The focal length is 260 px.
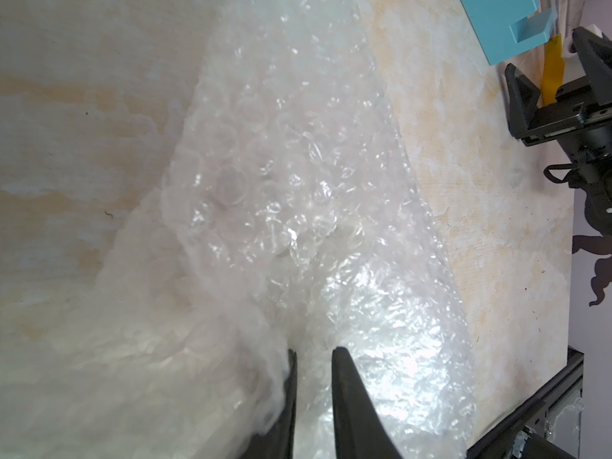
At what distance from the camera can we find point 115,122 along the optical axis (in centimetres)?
13.3

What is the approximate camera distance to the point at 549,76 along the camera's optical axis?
37.8cm

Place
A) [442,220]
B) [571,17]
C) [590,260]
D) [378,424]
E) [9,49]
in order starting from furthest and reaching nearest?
[590,260]
[571,17]
[442,220]
[9,49]
[378,424]

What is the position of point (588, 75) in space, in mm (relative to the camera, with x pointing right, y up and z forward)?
(294, 150, 258)

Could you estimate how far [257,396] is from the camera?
160 mm

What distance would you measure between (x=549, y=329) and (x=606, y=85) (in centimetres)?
39.4

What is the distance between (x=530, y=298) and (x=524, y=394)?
147mm

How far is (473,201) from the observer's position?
1.017 ft

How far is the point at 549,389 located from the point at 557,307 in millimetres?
137

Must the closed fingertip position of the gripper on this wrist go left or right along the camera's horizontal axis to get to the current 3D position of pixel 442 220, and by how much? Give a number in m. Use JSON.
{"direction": "right", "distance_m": 0.149}

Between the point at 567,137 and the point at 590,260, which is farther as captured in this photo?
the point at 590,260

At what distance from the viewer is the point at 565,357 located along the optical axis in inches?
20.23

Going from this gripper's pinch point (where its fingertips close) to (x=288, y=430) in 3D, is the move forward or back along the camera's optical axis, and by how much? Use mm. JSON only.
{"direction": "back", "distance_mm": 25}

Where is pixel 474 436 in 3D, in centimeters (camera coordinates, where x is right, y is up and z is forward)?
(22.3, -25.6, 34.2)

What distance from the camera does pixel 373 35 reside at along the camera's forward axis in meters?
0.216

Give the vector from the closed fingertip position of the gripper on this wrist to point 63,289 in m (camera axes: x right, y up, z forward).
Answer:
(-0.121, 0.021, 0.032)

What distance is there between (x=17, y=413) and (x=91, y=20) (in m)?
0.180

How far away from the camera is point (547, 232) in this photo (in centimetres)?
43.4

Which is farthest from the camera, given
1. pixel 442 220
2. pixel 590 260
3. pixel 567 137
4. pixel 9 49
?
pixel 590 260

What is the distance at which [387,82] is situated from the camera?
22.7cm

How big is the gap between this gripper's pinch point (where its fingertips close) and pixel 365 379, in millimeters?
84

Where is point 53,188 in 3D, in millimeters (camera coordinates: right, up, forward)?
(-121, 18, 123)

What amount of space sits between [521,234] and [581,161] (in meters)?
0.111

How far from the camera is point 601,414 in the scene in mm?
535

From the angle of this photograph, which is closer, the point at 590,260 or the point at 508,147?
the point at 508,147

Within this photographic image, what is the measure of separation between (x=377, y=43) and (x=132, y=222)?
0.753 feet
